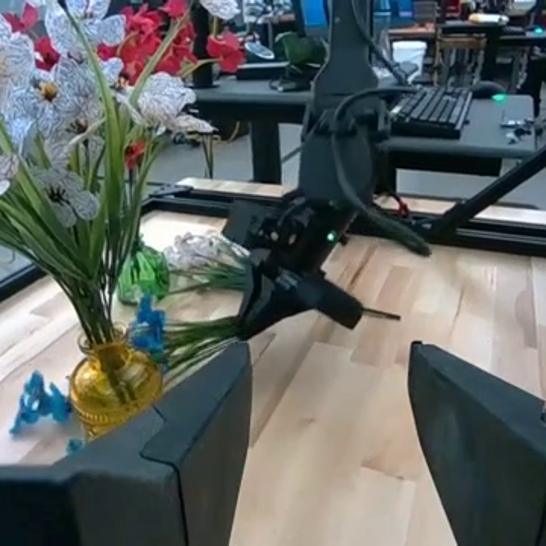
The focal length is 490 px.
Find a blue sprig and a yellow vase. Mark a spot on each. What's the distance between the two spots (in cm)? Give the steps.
Blue sprig: at (38, 404), depth ≈ 44.0 cm
Yellow vase: at (117, 378), depth ≈ 33.2 cm
Gap across the image ≈ 11.8 cm
Depth gap = 44.0 − 33.2 = 10.8 cm
Total distance = √(gap across the image² + depth gap²) = √(11.8² + 10.8²) = 16.0 cm
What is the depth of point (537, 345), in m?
0.505
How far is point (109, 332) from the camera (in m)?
0.323
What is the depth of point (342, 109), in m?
0.417
